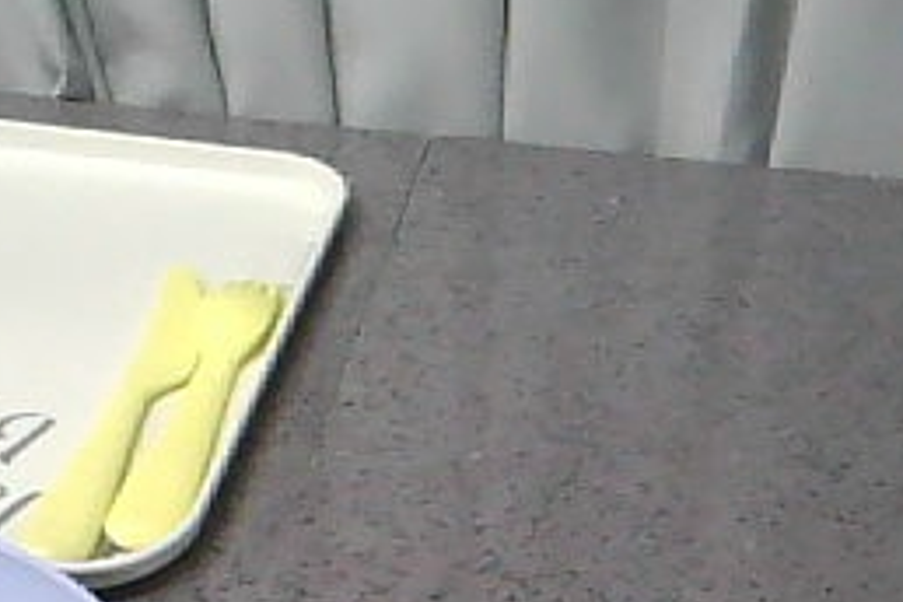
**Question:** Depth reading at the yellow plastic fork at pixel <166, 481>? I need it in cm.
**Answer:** 51

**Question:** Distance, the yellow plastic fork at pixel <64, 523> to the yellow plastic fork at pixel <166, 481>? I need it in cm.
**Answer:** 3

